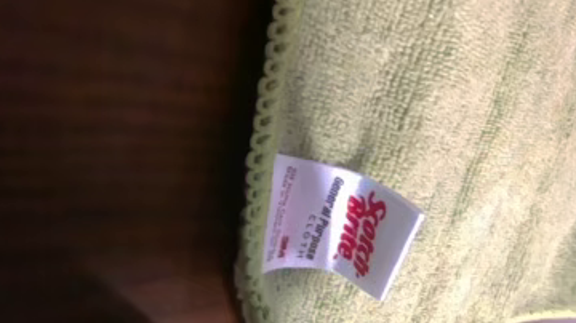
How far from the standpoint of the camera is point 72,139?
0.069 m

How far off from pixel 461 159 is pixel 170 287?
83mm

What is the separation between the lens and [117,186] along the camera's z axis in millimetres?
75

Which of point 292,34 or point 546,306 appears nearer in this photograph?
point 292,34

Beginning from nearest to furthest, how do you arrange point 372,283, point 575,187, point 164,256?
point 164,256 → point 372,283 → point 575,187

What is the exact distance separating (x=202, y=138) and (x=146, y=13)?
0.021m

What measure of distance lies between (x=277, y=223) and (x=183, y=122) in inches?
1.01

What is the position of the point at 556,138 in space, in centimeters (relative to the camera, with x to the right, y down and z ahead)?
(8.9, -0.7, 17.5)

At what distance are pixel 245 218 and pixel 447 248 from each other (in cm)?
8.2

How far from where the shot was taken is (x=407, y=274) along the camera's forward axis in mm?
134

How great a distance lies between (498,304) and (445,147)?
3.45 inches

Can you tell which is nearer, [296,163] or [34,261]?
[34,261]

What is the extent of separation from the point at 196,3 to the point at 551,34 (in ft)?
0.369

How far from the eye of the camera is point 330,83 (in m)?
0.096

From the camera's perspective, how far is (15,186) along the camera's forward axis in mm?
65

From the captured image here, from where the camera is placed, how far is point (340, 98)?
9.9 cm

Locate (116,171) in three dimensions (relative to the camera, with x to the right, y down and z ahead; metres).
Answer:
(-0.025, 0.002, 0.074)

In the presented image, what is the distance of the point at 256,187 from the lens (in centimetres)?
8.2

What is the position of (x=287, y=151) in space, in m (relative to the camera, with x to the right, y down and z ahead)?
(0.000, -0.002, 0.092)

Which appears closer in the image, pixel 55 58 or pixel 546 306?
pixel 55 58

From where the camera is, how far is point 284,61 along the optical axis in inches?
3.23

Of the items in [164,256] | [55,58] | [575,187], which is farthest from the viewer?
[575,187]

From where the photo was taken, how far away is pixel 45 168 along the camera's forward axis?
0.067 meters
